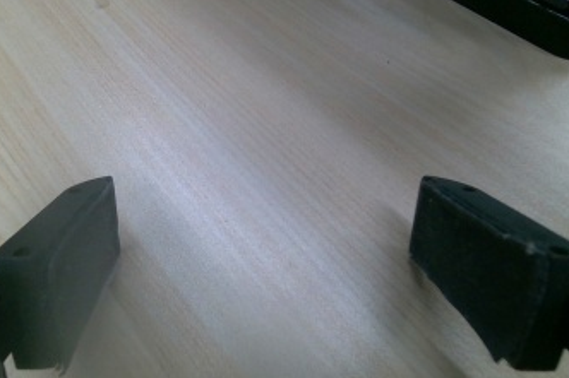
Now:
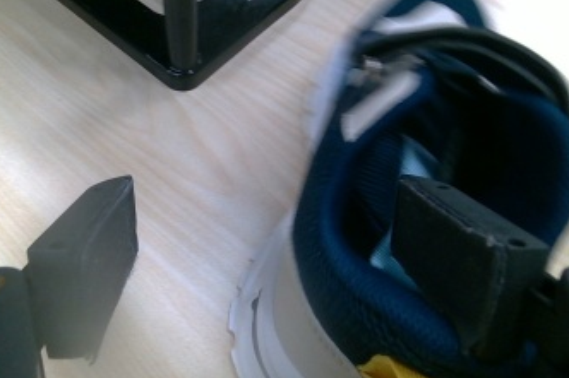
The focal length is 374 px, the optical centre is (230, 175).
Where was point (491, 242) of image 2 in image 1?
on the gripper
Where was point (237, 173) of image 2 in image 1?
out of view
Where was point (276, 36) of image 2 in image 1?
out of view
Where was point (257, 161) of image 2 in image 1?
out of view
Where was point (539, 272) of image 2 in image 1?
on the gripper
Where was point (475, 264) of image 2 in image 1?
on the gripper
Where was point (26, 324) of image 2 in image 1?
on the gripper
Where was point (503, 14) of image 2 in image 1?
out of view
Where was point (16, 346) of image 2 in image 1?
on the gripper
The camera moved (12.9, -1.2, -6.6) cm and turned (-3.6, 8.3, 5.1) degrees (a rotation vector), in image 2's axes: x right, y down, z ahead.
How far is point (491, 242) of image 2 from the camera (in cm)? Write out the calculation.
Same point in image 1: it moves with the camera, so can't triangulate
Depth by eye ≈ 6.7 cm
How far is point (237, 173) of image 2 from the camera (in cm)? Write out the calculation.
Same point in image 1: out of view, so can't triangulate
Depth by eye ≈ 19.4 cm
